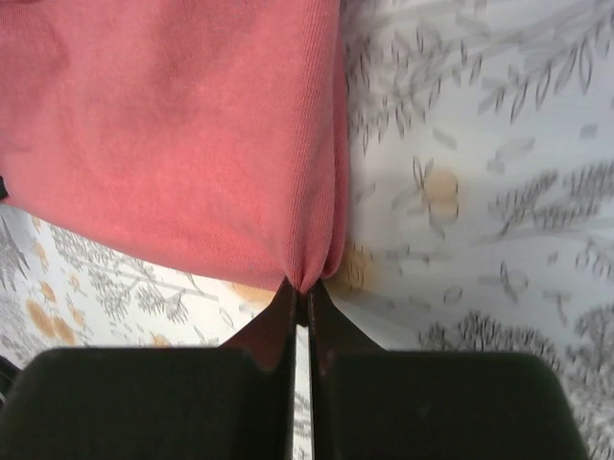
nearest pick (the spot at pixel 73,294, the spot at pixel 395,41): the spot at pixel 395,41
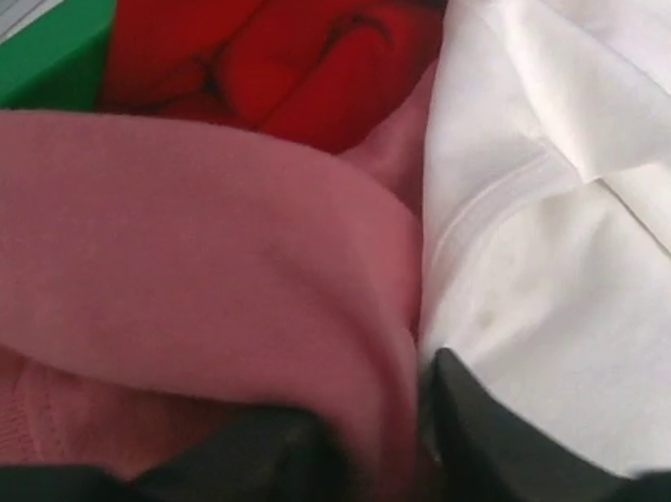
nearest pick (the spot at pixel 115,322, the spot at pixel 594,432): the spot at pixel 115,322
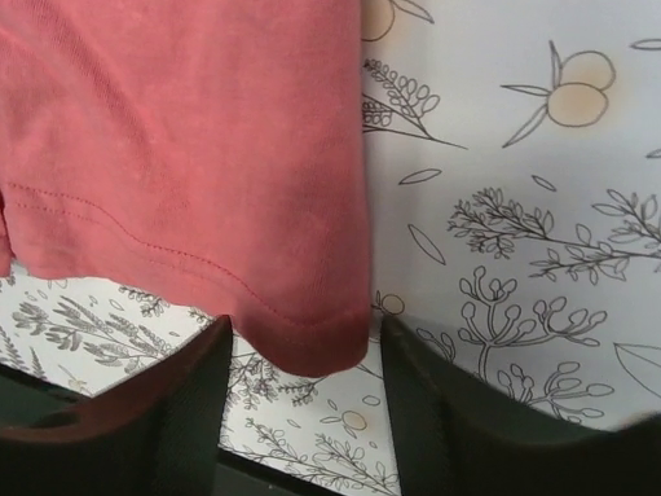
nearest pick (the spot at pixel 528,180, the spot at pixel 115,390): the spot at pixel 115,390
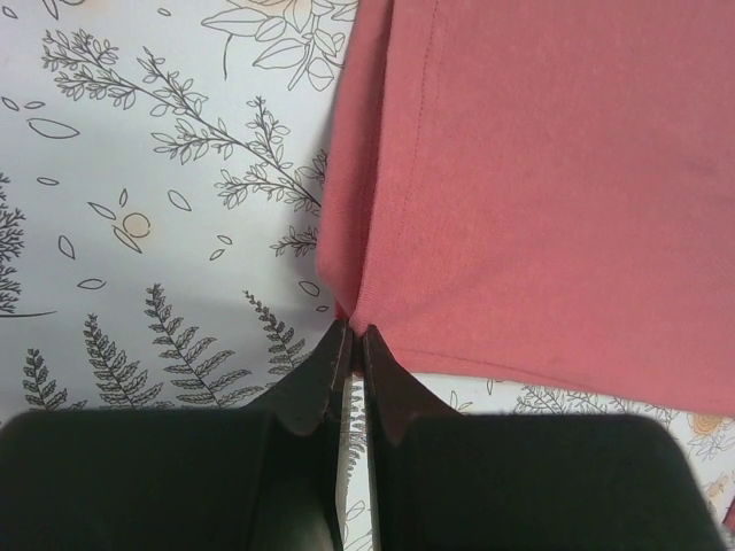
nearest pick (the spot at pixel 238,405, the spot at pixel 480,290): the spot at pixel 238,405
